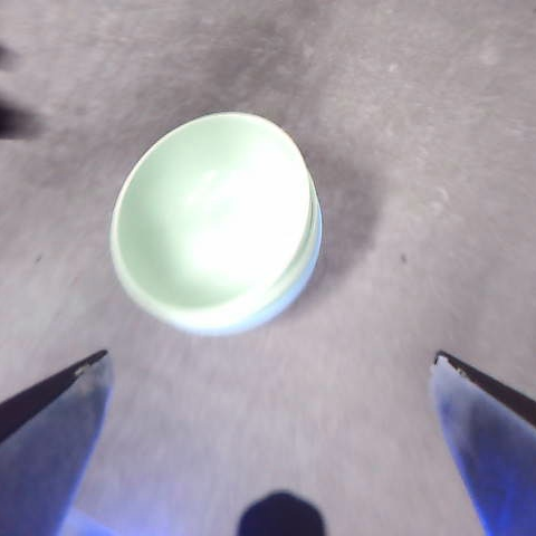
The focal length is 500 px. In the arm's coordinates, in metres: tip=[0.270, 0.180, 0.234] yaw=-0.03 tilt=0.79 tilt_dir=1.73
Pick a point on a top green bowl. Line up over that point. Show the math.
Top green bowl: at (211, 223)
Spot straight below the gripper: (331, 434)
Gap right in the picture ≈ -0.085 m
Gap up in the picture ≈ 0.153 m
Picture right, in the arm's axes = (cos(yaw), sin(yaw)) = (cos(-0.03), sin(-0.03)) = (1.000, -0.030)
Picture up, in the arm's axes = (-sin(yaw), cos(yaw)) = (0.030, 1.000)
Move = gap right × picture right + gap up × picture up = -0.085 × (1.000, -0.030) + 0.153 × (0.030, 1.000) = (-0.080, 0.156) m
Target = tip + move = (0.270, 0.180) + (-0.080, 0.156) = (0.190, 0.336) m
Distance to move = √((-0.080)² + 0.156²) = 0.175 m
Already lined up (within 0.02 m)? 0.175 ≥ 0.02, so no
